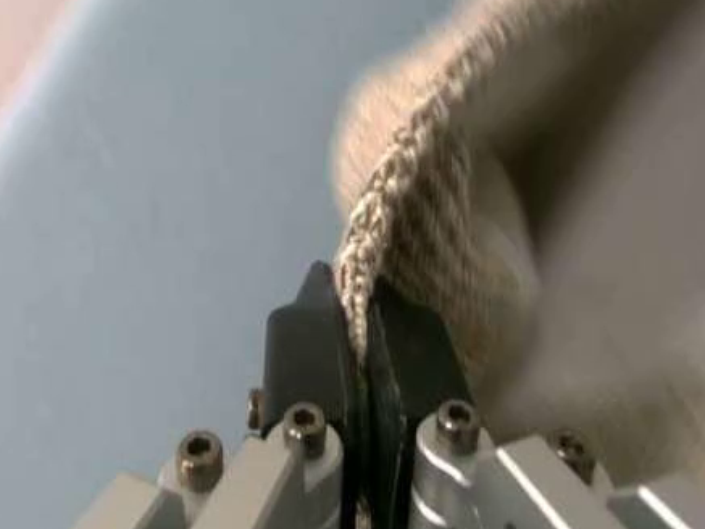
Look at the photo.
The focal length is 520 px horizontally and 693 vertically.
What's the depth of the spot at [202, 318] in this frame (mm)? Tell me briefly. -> The depth of the spot at [202, 318] is 414 mm.
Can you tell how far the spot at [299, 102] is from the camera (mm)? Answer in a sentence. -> The distance from the camera to the spot at [299, 102] is 422 mm.
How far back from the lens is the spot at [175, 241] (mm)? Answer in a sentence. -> From the lens, the spot at [175, 241] is about 412 mm away.
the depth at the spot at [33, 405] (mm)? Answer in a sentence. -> The picture puts the spot at [33, 405] at a depth of 396 mm.
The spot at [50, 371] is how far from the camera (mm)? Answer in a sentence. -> The spot at [50, 371] has a depth from the camera of 398 mm.
